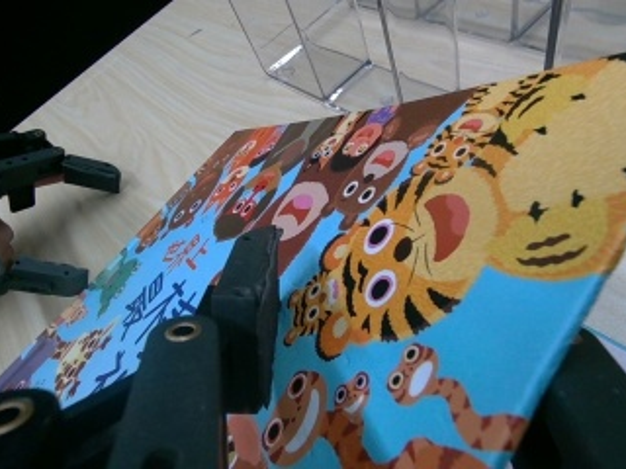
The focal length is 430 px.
For this image, determine the depth of pixel [548, 206].
Depth: 6.9cm.
For this image, determine the depth of the raised cover seen at [464, 208].
Depth: 8.2cm.
For this image, determine the depth of pixel [468, 22].
Depth: 29.5cm.
